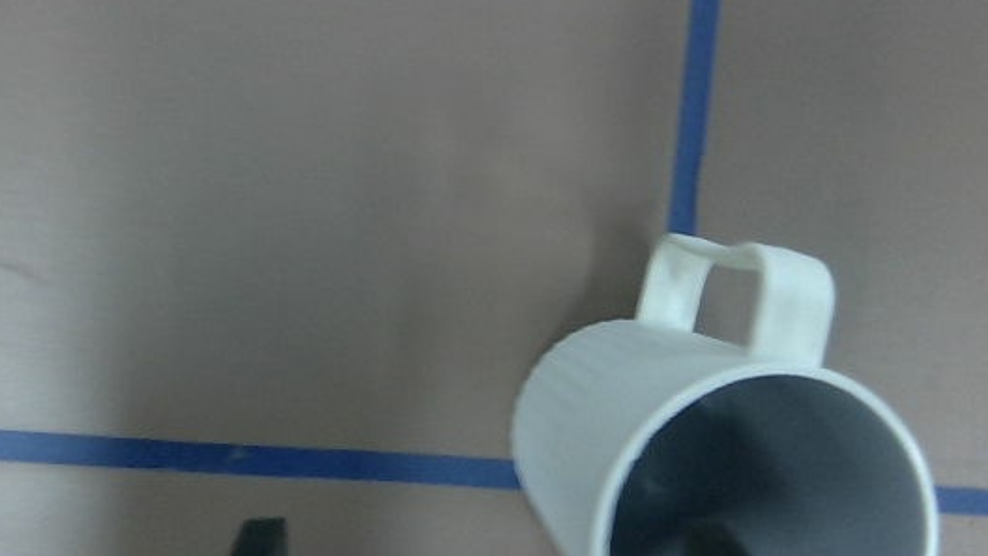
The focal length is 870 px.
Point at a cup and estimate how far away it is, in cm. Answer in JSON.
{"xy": [652, 424], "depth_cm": 21.6}
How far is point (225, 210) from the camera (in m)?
0.292
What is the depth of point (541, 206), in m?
0.301
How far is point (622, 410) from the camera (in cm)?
23.2
